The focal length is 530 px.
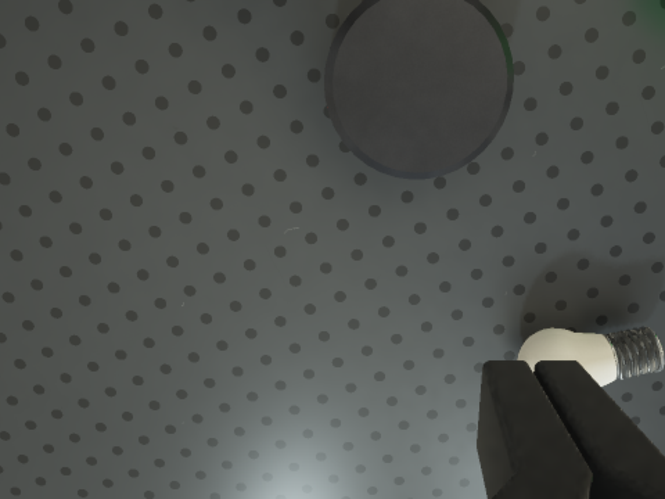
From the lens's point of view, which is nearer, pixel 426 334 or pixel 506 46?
pixel 506 46

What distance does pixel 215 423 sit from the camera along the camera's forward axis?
1.085ft

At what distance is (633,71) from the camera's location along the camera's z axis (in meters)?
0.255

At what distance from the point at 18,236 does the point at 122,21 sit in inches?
5.09

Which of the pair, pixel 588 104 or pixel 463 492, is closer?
pixel 588 104

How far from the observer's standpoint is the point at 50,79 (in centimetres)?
27.2

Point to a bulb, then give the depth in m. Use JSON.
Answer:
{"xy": [599, 351], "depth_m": 0.270}

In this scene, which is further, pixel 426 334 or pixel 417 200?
pixel 426 334

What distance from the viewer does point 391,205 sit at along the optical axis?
0.283 metres

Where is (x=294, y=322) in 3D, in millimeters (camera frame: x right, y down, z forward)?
(-22, 42, 307)

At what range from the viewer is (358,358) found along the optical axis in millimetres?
312

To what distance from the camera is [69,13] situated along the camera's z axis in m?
0.261

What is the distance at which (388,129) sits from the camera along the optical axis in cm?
23.6

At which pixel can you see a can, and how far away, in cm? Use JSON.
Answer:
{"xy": [419, 85], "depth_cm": 23.0}

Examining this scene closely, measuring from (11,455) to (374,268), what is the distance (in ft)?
0.848

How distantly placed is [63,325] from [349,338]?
0.165 m

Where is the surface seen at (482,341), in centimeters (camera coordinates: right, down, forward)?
(8.9, 5.4, 30.5)

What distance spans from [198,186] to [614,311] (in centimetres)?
24.4

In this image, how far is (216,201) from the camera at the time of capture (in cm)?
28.7
